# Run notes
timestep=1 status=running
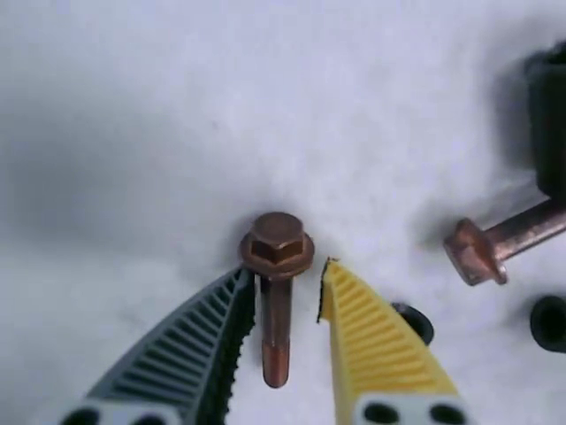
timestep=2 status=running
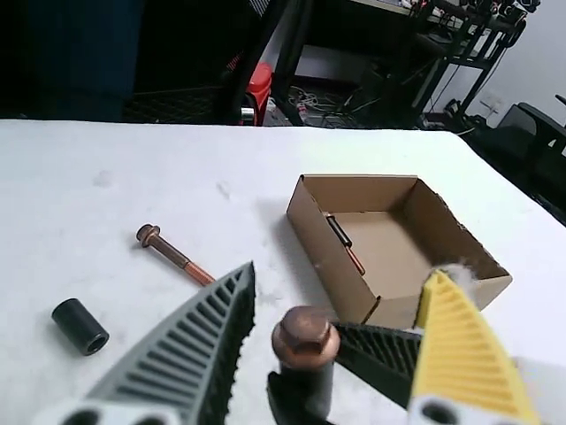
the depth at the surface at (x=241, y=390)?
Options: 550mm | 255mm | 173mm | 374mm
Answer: 255mm
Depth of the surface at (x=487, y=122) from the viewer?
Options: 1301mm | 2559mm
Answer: 2559mm
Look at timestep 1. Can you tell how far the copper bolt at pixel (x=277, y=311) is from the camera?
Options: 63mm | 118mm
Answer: 118mm
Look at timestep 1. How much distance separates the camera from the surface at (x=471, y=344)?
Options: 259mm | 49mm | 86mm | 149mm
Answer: 149mm
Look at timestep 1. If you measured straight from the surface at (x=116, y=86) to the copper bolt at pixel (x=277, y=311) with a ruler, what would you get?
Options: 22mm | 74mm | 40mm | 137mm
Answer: 74mm
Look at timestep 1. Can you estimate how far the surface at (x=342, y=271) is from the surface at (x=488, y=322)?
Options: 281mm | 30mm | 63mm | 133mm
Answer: 63mm
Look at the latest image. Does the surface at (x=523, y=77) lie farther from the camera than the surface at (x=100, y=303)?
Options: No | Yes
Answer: Yes
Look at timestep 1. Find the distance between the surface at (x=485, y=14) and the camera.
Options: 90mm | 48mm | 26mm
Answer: 90mm
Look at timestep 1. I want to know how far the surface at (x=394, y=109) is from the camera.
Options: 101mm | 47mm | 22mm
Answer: 101mm
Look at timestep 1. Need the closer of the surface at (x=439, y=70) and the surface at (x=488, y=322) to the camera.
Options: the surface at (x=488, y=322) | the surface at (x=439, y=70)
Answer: the surface at (x=439, y=70)
